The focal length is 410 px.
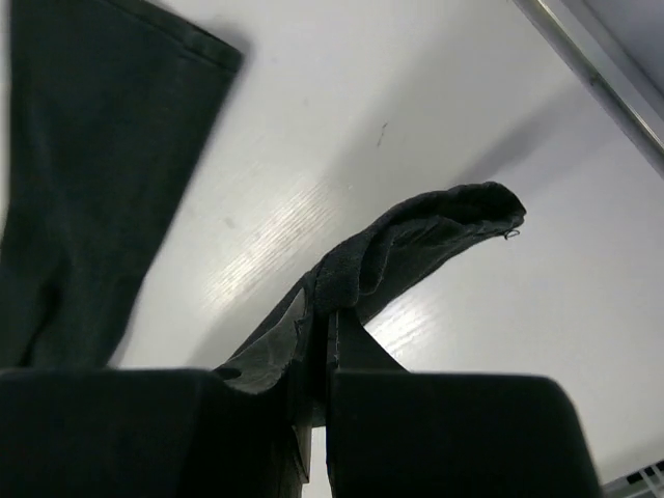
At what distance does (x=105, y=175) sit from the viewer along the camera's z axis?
1.204 ft

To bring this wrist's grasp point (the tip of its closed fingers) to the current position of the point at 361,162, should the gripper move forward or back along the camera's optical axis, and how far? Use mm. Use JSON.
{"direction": "forward", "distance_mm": 170}

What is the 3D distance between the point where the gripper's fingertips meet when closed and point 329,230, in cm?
19.3

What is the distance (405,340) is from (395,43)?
0.23 meters

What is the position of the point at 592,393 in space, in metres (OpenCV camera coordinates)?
(0.199, 0.116, 0.318)

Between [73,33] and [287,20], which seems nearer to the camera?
[287,20]

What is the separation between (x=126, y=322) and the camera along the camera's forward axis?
41.2 centimetres

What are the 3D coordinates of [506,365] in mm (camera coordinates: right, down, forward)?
(135, 97, 330)

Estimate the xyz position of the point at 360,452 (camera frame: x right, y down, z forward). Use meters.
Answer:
(0.001, 0.015, 0.030)

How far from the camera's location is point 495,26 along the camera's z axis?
10.85 inches

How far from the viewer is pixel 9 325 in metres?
0.42

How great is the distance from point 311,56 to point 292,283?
0.609ft

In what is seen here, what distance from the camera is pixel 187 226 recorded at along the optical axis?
371 millimetres

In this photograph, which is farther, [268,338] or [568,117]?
[568,117]

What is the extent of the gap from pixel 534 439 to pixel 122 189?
402 mm

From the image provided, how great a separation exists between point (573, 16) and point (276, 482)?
13.07 inches

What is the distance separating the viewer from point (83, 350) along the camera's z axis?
42.0 cm

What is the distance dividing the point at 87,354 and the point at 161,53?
1.009 feet

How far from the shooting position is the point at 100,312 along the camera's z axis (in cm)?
40.3

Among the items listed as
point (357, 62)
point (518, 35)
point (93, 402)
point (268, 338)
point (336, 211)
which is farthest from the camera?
point (336, 211)

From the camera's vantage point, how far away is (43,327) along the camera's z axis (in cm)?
42.2

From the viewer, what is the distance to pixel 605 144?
277 mm

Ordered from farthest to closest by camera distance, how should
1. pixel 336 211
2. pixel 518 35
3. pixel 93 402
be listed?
1. pixel 336 211
2. pixel 518 35
3. pixel 93 402

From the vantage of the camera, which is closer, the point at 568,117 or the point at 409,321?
the point at 568,117

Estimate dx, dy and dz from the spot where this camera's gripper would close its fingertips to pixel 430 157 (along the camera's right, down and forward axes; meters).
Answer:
(0.073, -0.086, 0.157)

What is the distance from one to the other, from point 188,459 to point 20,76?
0.46 metres

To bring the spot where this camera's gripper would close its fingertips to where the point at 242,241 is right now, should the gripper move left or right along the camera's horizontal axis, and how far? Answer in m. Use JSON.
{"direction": "left", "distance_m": 0.082}
